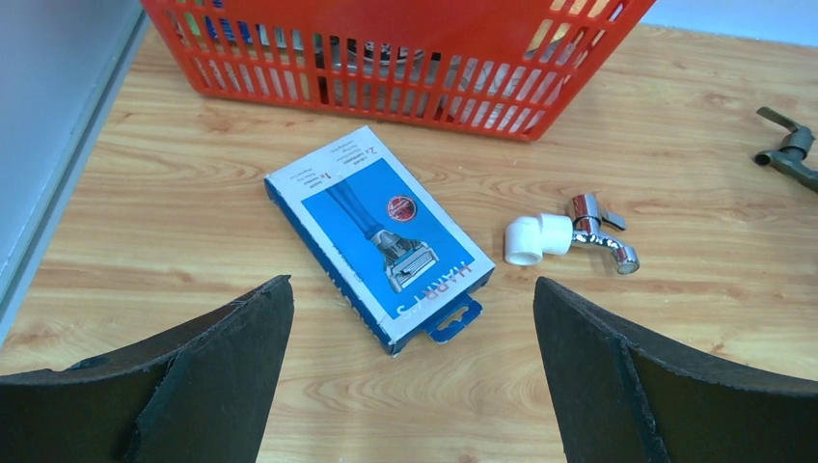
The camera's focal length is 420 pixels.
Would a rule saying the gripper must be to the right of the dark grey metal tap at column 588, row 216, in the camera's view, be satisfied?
no

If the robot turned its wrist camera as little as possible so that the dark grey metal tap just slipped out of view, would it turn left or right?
left

